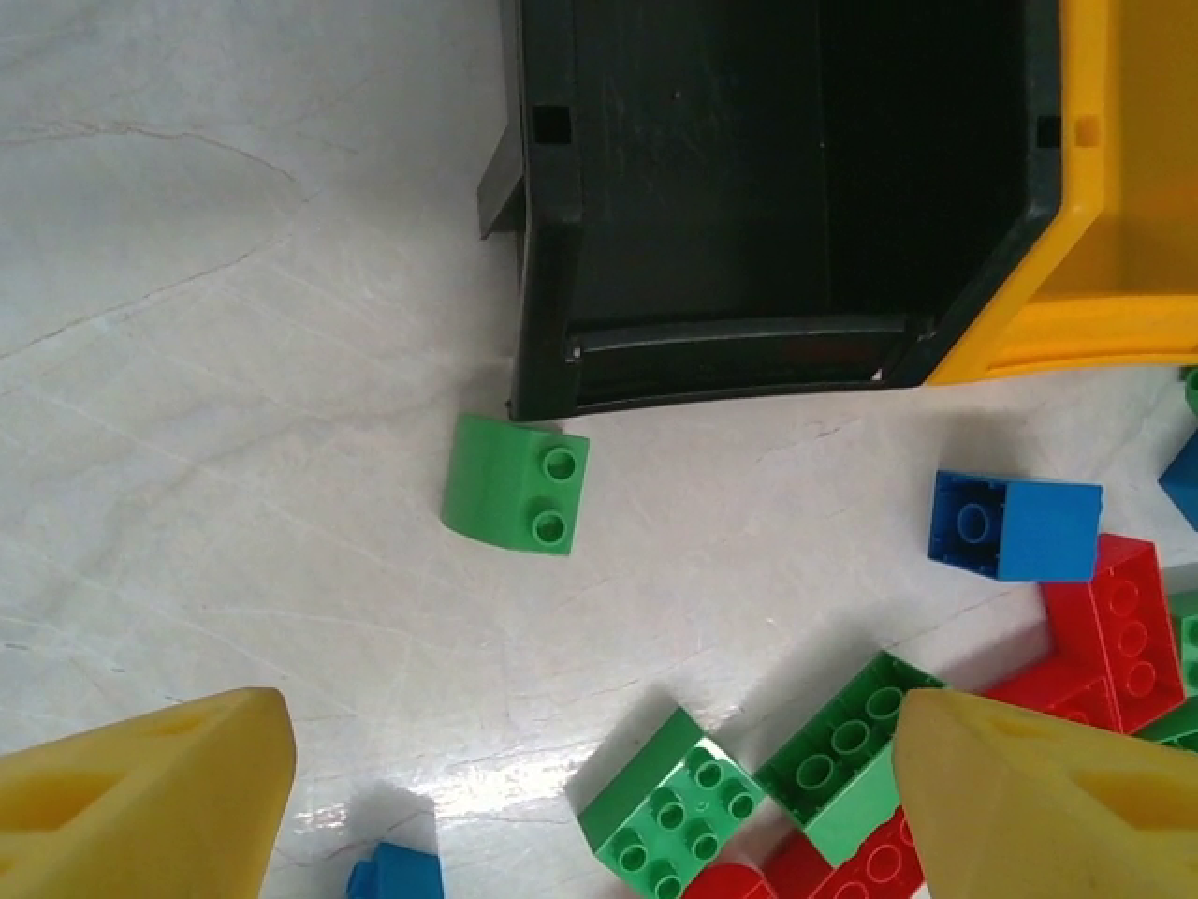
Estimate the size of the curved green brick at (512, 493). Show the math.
True size ≈ 3.1 cm
Opposite edges: (502, 547), (526, 428)
Size in pixels = √((526 - 502)² + (547 - 428)²) = 121 px
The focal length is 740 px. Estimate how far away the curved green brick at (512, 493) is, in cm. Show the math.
Distance from the camera = focal length × true size / size in pixels = 740 × 3.1 / 121 = 19.0 cm
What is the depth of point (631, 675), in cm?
23.1
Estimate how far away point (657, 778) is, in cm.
21.9
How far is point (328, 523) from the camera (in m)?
0.20
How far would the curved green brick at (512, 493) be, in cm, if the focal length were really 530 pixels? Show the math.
Distance from the camera = focal length × true size / size in pixels = 530 × 3.1 / 121 = 13.6 cm
